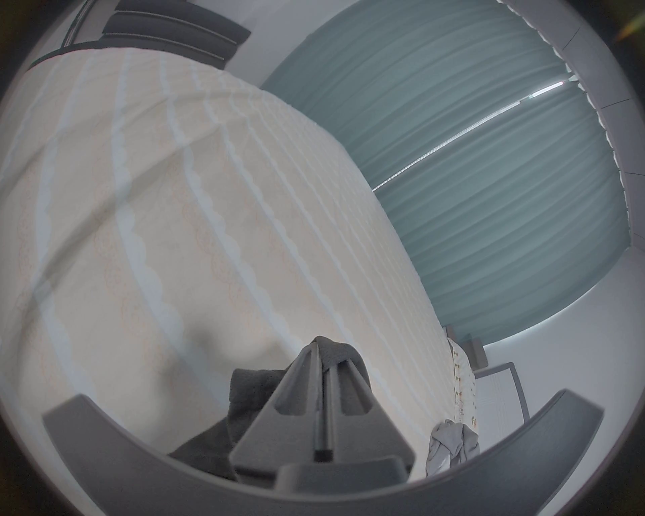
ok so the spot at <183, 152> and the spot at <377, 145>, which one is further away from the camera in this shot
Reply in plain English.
The spot at <377, 145> lies farther out.

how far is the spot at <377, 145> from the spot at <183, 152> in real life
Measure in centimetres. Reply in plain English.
I get 134.1 cm.

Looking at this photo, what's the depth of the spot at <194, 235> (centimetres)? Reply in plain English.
12.7 cm, roughly.

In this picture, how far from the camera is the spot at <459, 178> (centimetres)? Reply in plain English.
Roughly 93.5 cm.

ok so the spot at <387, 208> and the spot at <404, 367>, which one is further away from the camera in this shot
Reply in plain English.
The spot at <387, 208>, I'd say.

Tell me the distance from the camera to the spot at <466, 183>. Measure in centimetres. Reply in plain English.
Around 92.0 cm.

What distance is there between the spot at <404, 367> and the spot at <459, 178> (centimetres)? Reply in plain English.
Looks like 125.2 cm.

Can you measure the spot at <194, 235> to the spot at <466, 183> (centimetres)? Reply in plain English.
Roughly 144.6 cm.

